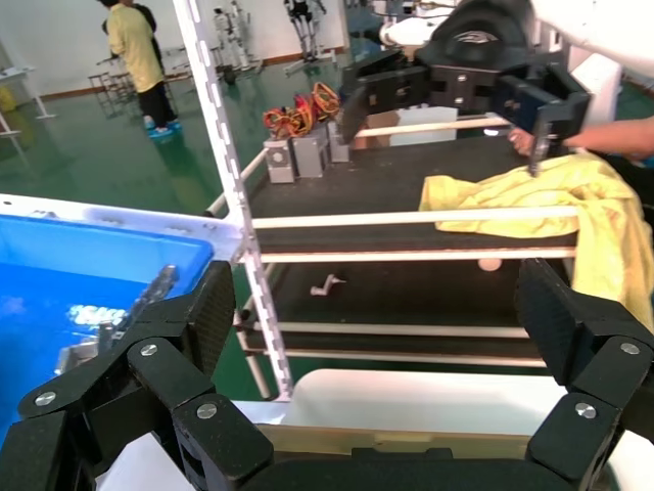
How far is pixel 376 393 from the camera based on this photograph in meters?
0.757

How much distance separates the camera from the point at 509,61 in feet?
0.963

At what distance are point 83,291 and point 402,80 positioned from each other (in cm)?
48.1

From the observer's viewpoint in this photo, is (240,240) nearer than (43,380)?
No

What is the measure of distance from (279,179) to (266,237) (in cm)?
38.2

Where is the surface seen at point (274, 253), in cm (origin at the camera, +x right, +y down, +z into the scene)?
(-14.2, 2.2, 122.0)

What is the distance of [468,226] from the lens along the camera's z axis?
43.37 inches

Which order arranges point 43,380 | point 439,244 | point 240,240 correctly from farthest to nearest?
1. point 439,244
2. point 240,240
3. point 43,380

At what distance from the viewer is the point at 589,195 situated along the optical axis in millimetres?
982

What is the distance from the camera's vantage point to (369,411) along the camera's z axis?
73.1 cm

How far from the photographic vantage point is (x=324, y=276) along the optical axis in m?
1.630

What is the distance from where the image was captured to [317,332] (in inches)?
56.75

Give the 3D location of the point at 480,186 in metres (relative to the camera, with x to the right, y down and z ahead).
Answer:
(0.429, -0.163, 1.220)

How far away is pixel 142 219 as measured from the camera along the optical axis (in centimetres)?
68.5

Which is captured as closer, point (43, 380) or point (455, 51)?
point (455, 51)

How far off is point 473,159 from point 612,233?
57.1 cm

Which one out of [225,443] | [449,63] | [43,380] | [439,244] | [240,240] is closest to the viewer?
[225,443]

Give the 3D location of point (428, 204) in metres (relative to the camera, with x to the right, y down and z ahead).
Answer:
(0.284, -0.115, 1.228)

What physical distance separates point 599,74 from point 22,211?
6.464 feet

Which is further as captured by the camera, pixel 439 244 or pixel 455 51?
pixel 439 244

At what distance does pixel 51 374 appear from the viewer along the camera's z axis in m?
0.460

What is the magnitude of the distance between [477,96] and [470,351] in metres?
1.129

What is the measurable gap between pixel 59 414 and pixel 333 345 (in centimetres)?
133.6
